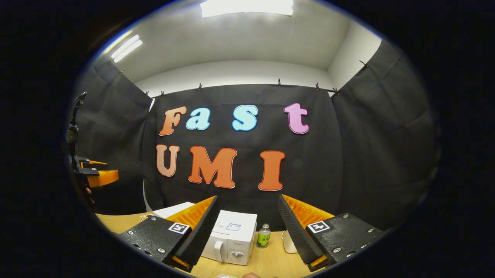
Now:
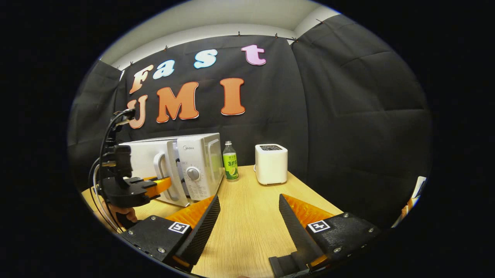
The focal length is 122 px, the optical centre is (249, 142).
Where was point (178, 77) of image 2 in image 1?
[215, 135]
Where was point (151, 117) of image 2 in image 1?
[182, 174]
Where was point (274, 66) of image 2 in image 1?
[316, 134]
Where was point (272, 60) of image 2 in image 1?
[314, 125]
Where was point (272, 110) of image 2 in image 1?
[310, 186]
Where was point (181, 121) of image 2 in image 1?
[215, 188]
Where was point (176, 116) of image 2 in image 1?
[211, 182]
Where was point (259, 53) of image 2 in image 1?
[302, 116]
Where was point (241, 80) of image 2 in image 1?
[282, 153]
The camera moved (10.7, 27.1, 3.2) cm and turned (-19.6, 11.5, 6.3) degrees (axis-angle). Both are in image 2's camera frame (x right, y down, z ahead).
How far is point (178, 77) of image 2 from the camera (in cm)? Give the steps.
Same point in image 1: (215, 135)
Lens distortion: too large to triangulate
Depth by eye ≈ 67.2 cm
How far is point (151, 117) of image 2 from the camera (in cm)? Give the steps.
Same point in image 1: (182, 174)
Lens distortion: too large to triangulate
Depth by eye ≈ 68.7 cm
